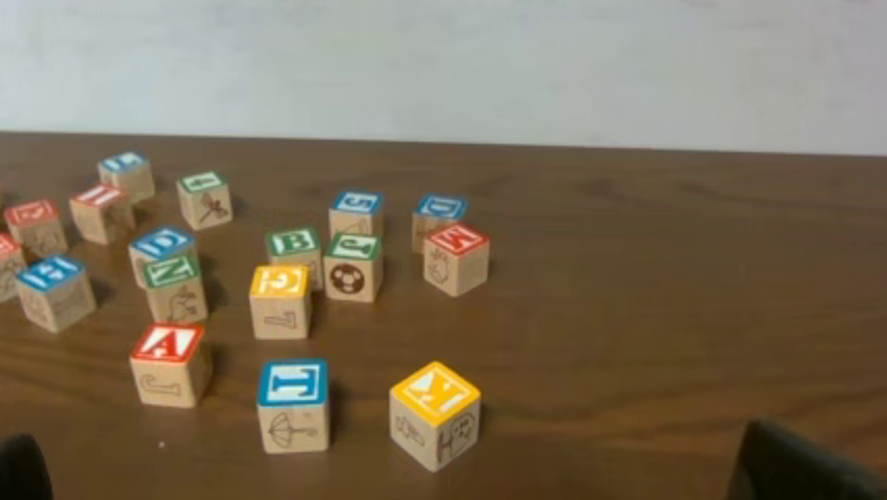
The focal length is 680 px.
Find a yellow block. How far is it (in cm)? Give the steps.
Position in the image: (438, 415)
Edge pixels: (402, 381), (470, 449)
Apparent size = √((470 − 402)² + (449 − 381)²) = 96 px
True size ≈ 4.4 cm
Distance from the camera = focal length × true size ÷ apparent size = 680 × 4.4 ÷ 96 = 31.2 cm
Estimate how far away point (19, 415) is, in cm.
33.5
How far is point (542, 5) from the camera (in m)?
0.550
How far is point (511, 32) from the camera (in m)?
0.564
